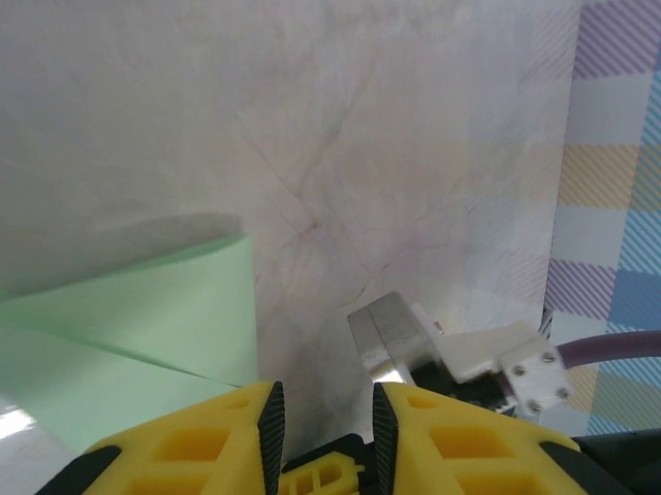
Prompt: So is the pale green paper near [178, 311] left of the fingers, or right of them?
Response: Left

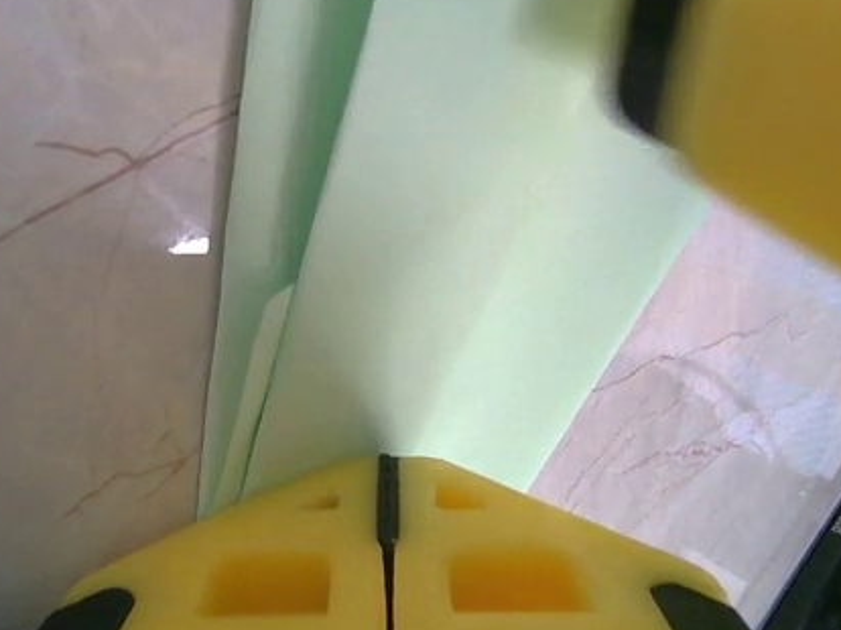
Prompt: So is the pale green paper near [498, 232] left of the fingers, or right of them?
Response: Right

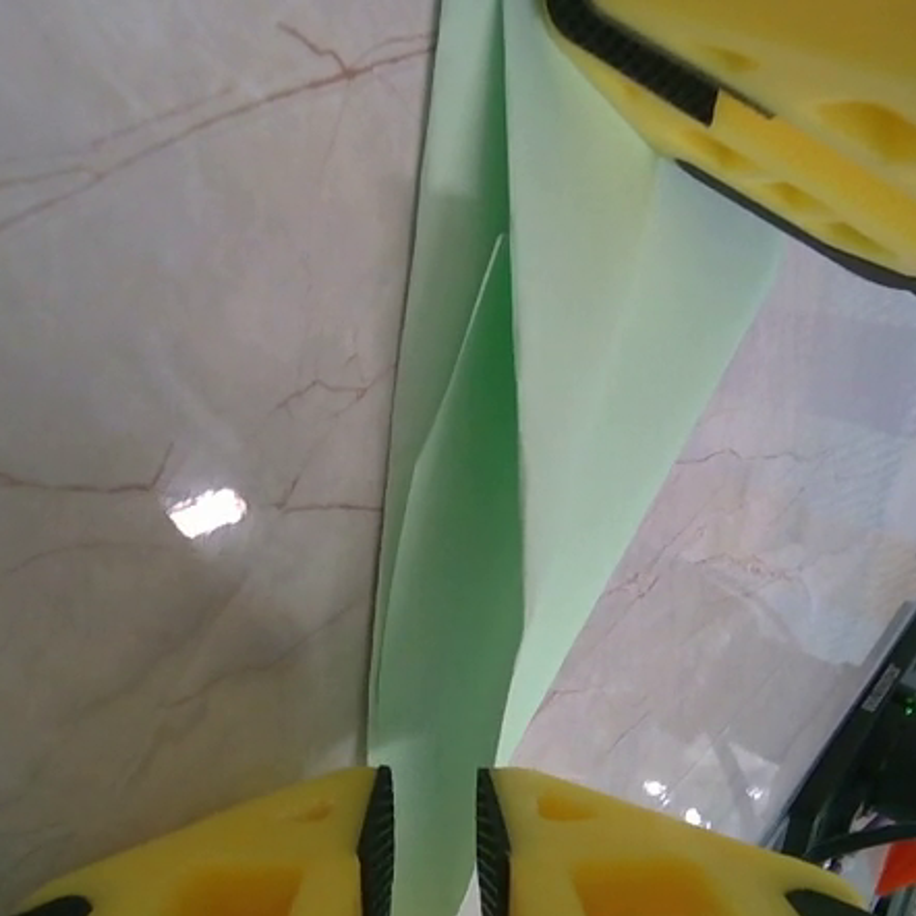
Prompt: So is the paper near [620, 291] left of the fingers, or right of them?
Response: Right

